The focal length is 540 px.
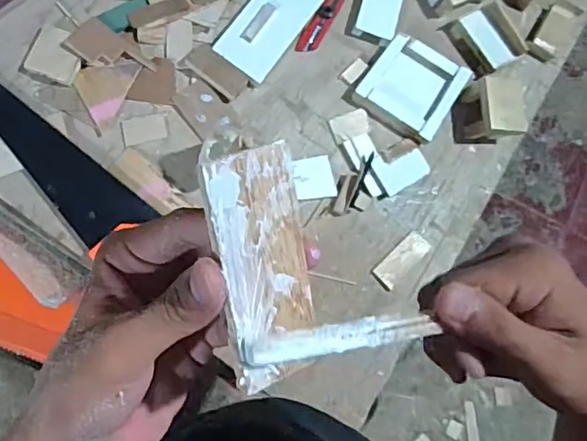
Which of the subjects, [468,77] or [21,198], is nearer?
[21,198]

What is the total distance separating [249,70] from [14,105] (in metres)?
0.366

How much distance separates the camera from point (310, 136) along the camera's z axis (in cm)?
84.7

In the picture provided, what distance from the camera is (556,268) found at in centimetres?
26.7

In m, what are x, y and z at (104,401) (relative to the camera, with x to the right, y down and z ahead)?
(-0.076, 0.071, 0.221)

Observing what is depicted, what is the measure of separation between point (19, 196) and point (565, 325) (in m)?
0.720

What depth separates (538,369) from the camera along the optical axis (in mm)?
260

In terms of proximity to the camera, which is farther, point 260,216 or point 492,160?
point 492,160

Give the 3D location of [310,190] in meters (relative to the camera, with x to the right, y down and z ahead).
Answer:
(0.022, -0.047, 0.827)

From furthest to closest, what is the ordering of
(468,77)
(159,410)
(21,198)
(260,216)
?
1. (468,77)
2. (21,198)
3. (159,410)
4. (260,216)

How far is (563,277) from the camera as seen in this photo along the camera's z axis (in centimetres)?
26.7

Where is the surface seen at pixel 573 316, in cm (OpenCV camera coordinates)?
(12.5, 4.1, 26.8)

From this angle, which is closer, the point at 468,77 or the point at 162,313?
the point at 162,313

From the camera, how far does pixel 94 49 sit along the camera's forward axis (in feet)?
2.585

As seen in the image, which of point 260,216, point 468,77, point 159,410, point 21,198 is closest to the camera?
point 260,216

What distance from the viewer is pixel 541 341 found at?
0.860 feet

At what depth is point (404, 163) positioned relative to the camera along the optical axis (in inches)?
33.45

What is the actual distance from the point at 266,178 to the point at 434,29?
0.802 meters

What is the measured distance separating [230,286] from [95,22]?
73.0 centimetres

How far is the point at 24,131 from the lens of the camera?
775 millimetres

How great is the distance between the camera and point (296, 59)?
2.816 feet

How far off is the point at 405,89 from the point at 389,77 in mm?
31

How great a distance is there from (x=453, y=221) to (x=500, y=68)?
0.845 ft
